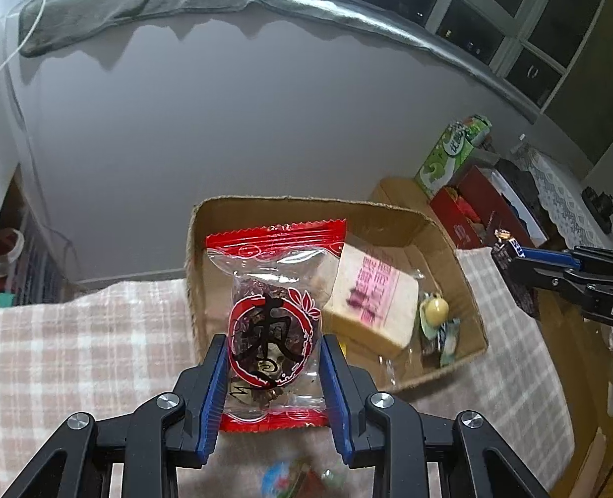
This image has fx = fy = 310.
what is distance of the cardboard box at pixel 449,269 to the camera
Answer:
0.307 m
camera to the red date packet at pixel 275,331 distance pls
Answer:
0.104 m
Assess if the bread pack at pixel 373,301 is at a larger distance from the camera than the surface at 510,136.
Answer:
no
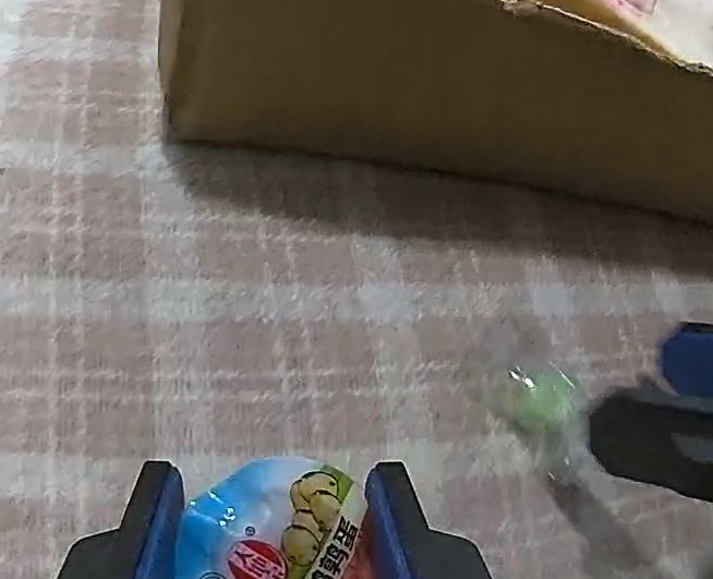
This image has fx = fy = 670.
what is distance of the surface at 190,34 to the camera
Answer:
0.128 m
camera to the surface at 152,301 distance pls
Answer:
0.139 m
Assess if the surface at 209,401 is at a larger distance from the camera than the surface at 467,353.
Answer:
no
